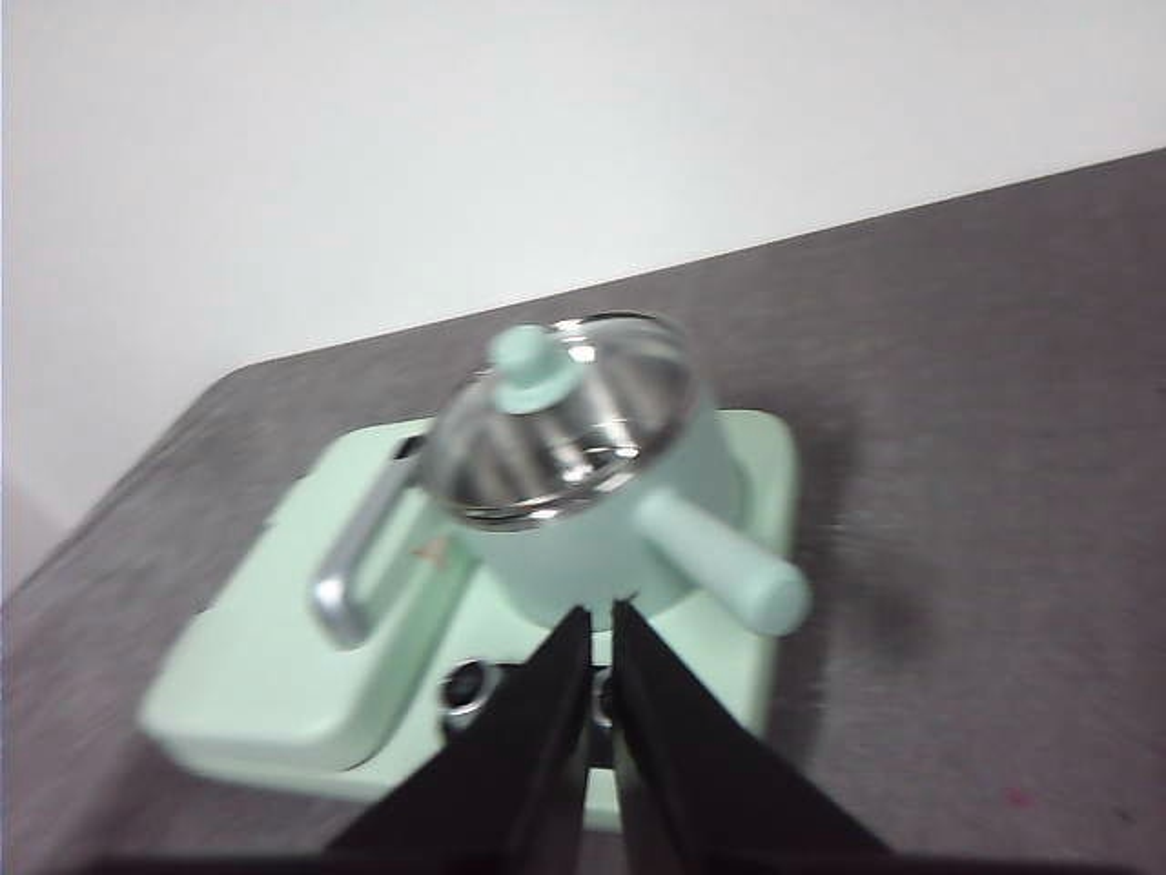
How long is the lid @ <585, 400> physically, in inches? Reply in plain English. It's about 5.7 inches long.
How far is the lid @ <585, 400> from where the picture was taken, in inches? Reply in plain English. Maybe 16.8 inches.
